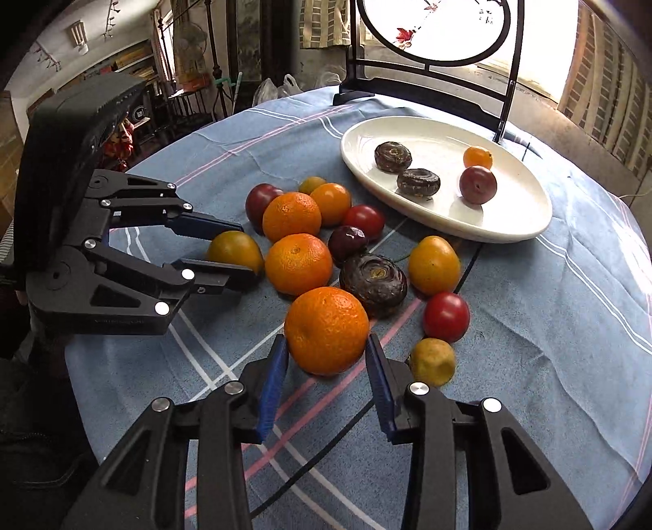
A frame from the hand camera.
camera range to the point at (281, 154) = 11.3 in
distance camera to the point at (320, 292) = 4.7 in
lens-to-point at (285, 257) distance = 5.9 in
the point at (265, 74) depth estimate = 45.3 in
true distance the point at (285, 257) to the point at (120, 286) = 3.8 in
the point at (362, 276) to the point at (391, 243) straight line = 2.4 in
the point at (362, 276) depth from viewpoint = 6.0 in
